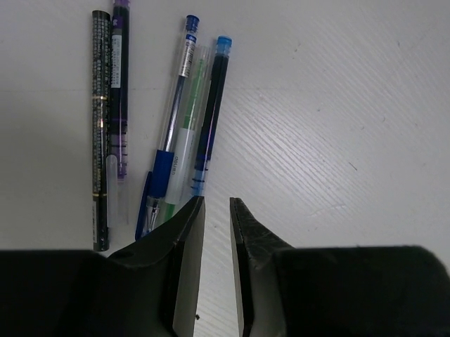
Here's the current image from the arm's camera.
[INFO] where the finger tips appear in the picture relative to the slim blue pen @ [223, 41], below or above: Below
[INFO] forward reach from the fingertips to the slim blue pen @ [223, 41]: 92 mm
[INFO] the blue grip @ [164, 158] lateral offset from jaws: Left by 33 mm
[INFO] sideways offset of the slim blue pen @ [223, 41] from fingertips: Right by 4 mm
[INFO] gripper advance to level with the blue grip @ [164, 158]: 33 mm
